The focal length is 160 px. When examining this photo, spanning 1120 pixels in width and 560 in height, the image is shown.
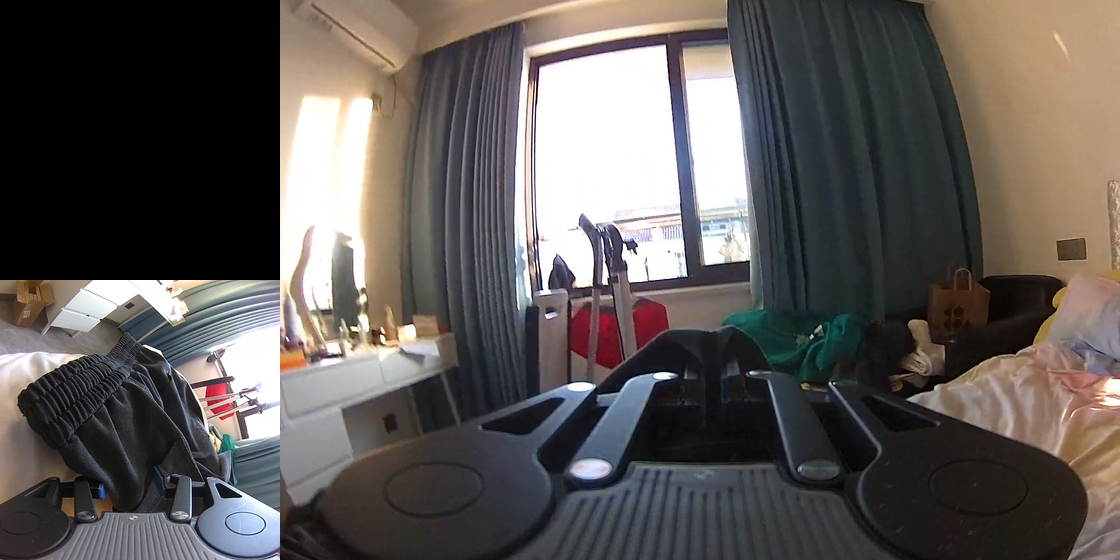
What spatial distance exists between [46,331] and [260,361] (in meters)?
2.175

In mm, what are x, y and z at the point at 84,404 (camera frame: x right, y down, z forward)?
(-47, -14, 131)

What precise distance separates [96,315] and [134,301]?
2.615 ft

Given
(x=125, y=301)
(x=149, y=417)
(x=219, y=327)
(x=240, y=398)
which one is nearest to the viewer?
(x=149, y=417)

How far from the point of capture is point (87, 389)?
0.137m

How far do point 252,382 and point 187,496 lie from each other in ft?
6.715

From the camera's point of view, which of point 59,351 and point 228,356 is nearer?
point 59,351

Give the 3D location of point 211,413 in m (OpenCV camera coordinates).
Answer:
(0.641, -0.061, 1.336)

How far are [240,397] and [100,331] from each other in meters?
1.454

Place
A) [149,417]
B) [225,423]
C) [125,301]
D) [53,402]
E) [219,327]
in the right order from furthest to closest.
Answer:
[225,423]
[219,327]
[125,301]
[149,417]
[53,402]

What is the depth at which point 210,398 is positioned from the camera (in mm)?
1179

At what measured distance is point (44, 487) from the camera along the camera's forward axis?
0.078 m

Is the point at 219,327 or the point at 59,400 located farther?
the point at 219,327

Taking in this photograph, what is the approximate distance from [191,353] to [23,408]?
1.787 m

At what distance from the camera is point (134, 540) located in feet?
0.145

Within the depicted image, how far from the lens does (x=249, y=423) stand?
163.4 cm

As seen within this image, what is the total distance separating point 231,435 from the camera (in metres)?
1.676

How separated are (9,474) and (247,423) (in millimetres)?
2108

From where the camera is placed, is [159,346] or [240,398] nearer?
[240,398]

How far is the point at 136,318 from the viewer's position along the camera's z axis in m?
1.666

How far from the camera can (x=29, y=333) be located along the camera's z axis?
2.487ft

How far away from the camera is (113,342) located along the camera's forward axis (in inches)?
61.82

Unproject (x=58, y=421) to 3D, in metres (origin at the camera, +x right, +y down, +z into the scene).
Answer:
(-0.061, 0.001, 0.109)
